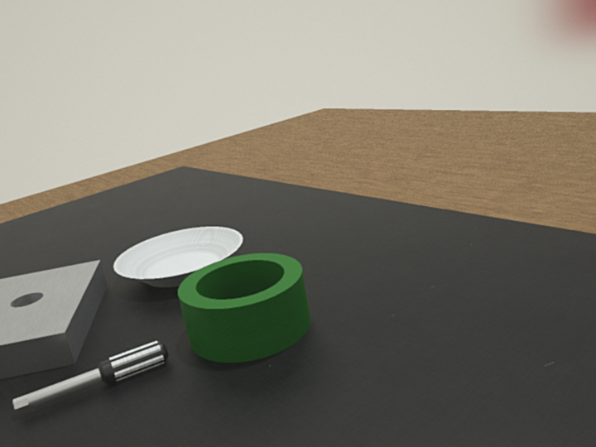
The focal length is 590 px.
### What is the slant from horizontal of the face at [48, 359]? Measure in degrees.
90

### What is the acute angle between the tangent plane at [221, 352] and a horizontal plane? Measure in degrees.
90

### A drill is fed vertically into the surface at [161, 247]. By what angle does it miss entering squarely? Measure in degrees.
38

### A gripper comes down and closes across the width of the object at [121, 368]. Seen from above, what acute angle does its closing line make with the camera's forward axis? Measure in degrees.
27

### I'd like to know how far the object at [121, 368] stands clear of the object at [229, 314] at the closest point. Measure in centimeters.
2.1

